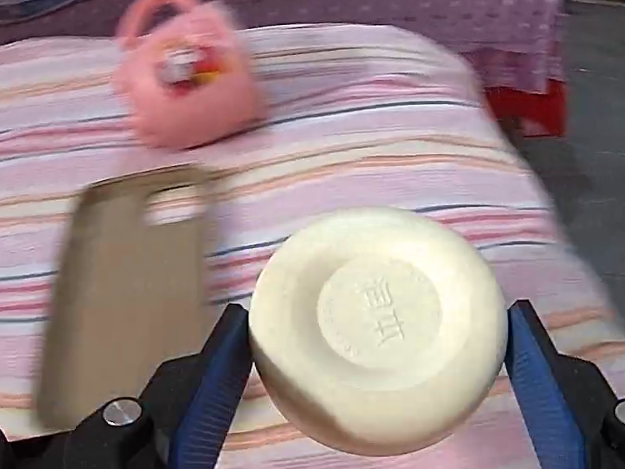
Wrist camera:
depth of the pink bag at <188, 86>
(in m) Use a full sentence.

Seen from the camera, the pink bag at <188, 86> lies at a depth of 0.254 m.

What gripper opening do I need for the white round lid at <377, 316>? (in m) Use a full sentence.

From the image, the width of the white round lid at <377, 316> is estimated at 0.055 m.

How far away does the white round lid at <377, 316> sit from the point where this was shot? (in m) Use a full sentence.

The white round lid at <377, 316> sits 0.106 m from the camera.

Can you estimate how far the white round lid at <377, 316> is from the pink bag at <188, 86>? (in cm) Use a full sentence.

Between the pink bag at <188, 86> and the white round lid at <377, 316>, the distance is 19.5 cm.

